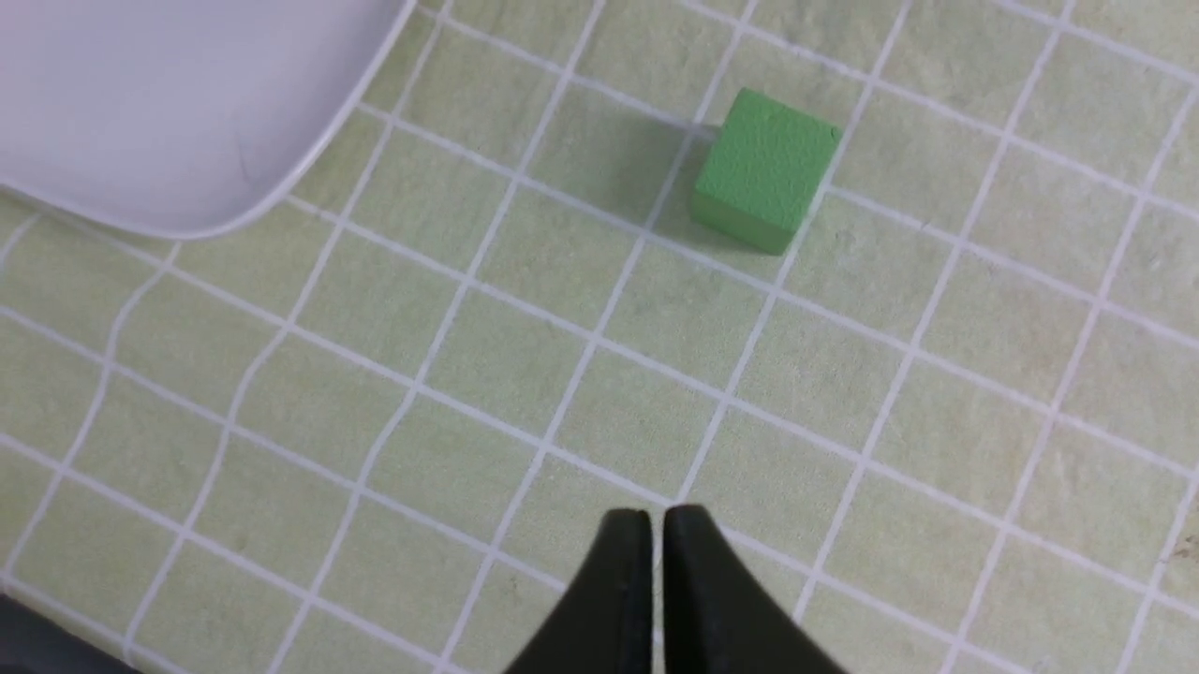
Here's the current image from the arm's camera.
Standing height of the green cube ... 4 cm.
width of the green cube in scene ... 3 cm.
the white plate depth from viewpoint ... 30 cm.
